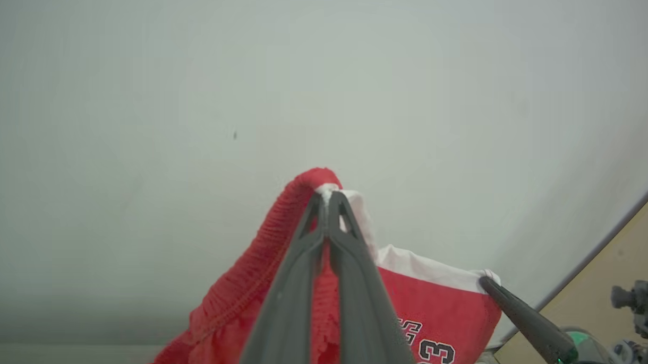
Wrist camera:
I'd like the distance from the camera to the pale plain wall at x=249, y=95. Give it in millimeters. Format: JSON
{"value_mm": 288}
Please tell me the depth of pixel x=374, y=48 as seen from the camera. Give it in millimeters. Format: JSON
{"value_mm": 312}
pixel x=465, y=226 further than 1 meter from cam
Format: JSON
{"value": false}
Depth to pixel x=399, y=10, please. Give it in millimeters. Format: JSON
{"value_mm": 302}
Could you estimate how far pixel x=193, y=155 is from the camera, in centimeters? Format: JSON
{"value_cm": 29.6}
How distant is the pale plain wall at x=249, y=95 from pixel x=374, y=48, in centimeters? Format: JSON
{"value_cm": 16.3}
